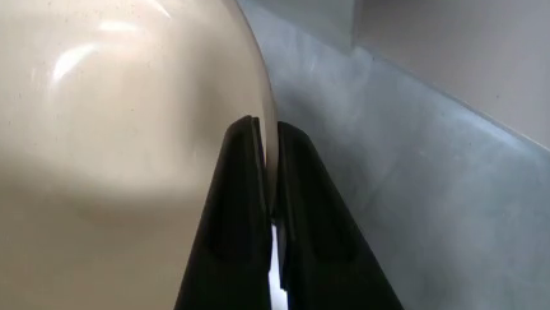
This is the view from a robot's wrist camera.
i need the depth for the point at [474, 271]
The camera is separated from the point at [474, 271] by 58.3 cm.
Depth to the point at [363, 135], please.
In camera coordinates, the point at [363, 135] has a depth of 60.0 cm.
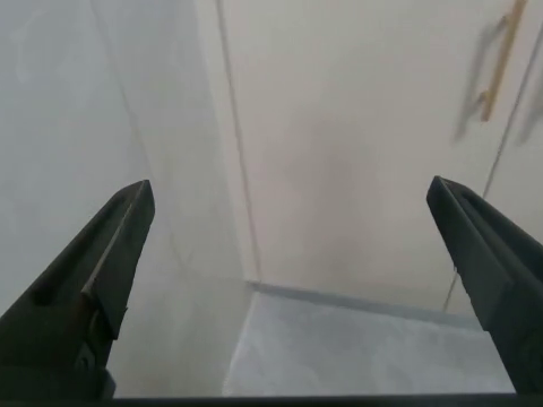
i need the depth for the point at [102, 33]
The camera is separated from the point at [102, 33] by 36.1 cm.
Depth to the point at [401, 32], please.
In camera coordinates, the point at [401, 32] has a depth of 47.5 cm.
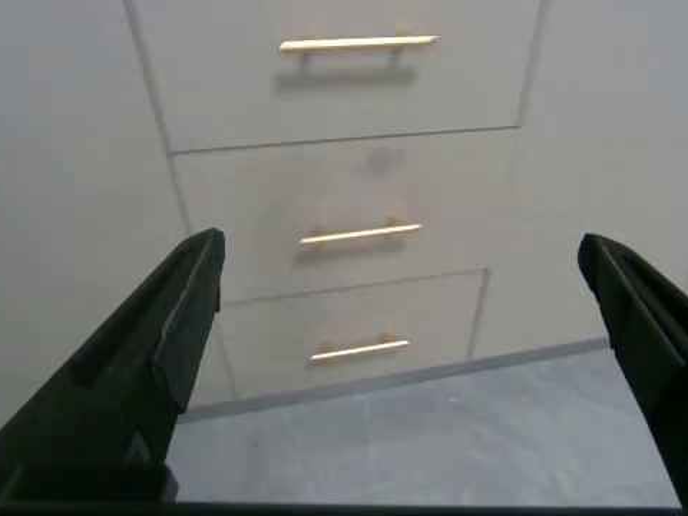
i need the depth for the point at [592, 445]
The camera is separated from the point at [592, 445] by 80.1 cm.
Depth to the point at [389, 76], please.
In camera coordinates, the point at [389, 76] has a depth of 50.8 cm.
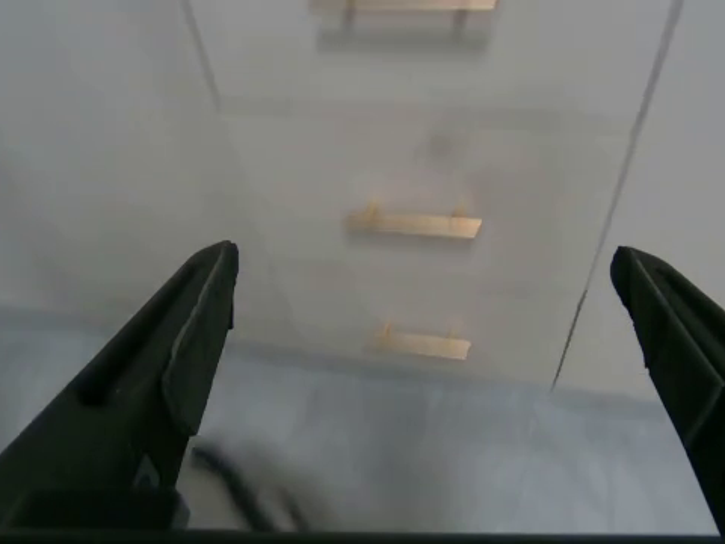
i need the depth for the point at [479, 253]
The camera is separated from the point at [479, 253] by 58.0 cm.
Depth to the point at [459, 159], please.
In camera coordinates, the point at [459, 159] has a depth of 49.1 cm.
